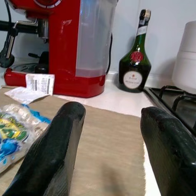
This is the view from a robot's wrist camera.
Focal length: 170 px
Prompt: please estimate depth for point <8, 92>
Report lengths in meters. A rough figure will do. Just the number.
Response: 0.37

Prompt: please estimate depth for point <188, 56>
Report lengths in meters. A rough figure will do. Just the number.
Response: 0.41

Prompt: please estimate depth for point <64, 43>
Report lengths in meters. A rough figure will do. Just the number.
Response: 0.38

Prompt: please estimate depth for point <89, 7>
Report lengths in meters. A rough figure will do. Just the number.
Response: 0.36

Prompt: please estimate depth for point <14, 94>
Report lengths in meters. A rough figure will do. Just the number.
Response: 0.36

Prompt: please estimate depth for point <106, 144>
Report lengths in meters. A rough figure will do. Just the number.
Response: 0.23

